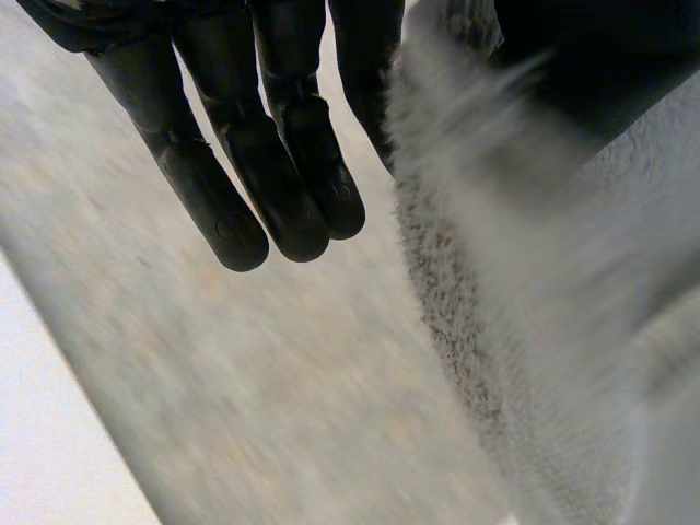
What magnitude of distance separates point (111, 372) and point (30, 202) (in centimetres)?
20.1

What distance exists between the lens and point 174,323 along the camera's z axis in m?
0.450

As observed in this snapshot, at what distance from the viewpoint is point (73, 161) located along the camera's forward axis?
461mm

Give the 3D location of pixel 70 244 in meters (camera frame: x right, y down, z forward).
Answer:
(-0.298, -0.023, 0.452)

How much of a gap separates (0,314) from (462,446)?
19.64 inches

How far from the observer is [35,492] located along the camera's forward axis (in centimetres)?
41.8

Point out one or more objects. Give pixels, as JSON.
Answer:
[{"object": "towel", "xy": [525, 328]}]

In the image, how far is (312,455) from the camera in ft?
1.447

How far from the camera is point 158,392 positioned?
17.38 inches

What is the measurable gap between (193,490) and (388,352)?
24.3 cm

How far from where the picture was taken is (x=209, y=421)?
44.0 centimetres

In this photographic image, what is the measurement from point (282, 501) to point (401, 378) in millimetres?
173

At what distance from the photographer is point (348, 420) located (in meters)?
0.449

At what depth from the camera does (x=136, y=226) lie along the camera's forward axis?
457 mm

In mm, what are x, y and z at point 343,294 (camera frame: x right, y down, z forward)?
(-8, 31, 466)
